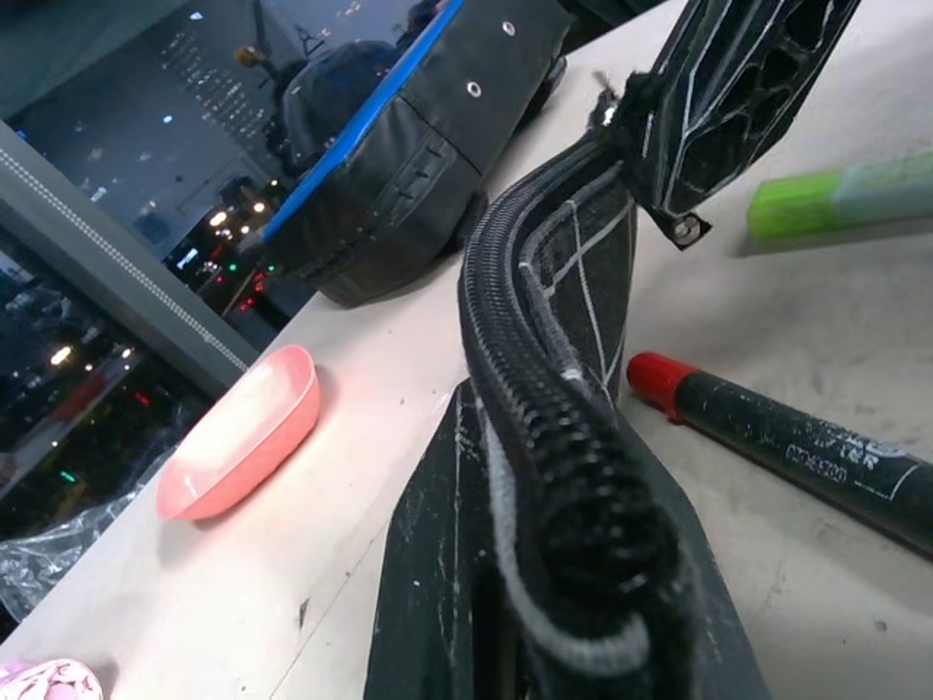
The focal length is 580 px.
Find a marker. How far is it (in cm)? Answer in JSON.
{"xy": [876, 481], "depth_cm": 13.3}
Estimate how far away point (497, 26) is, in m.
0.505
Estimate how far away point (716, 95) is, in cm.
10.1
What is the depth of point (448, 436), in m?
0.068
